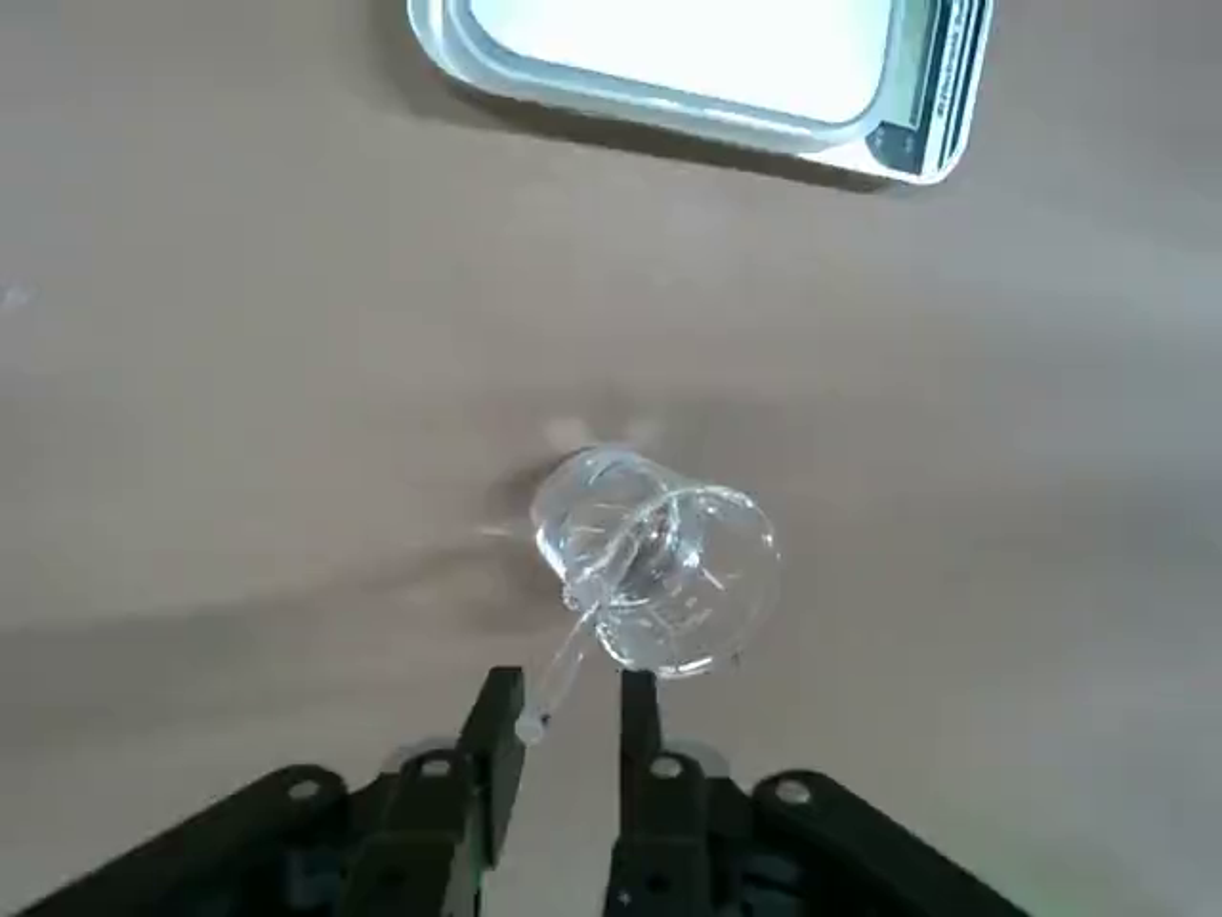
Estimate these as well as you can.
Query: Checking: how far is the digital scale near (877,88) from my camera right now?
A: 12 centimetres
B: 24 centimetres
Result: B
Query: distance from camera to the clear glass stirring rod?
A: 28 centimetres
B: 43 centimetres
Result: A
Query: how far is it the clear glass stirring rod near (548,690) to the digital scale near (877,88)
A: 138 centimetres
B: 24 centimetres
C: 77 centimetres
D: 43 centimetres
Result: B
